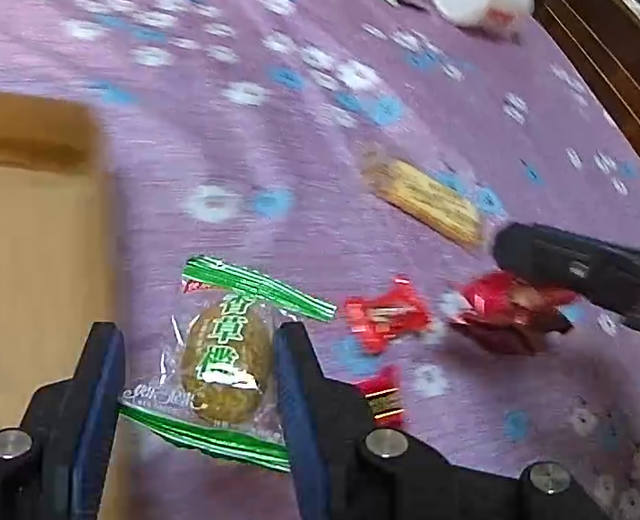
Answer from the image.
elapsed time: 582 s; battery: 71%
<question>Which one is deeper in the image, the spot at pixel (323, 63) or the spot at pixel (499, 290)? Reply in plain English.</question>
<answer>The more distant is the spot at pixel (323, 63).</answer>
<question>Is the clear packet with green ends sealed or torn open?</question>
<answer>Sealed</answer>
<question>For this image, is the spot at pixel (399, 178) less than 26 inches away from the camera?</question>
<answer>yes</answer>
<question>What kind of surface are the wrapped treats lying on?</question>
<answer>A purple cloth with a flower pattern</answer>
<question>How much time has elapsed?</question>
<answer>582 s</answer>
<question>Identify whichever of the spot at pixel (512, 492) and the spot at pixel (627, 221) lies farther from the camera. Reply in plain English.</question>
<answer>The spot at pixel (627, 221) is deeper.</answer>
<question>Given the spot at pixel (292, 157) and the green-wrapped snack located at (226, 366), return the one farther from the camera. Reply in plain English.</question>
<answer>The spot at pixel (292, 157) is further away.</answer>
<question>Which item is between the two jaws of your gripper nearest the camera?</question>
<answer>A clear packet with green ends and a brownish snack inside is between the jaws.</answer>
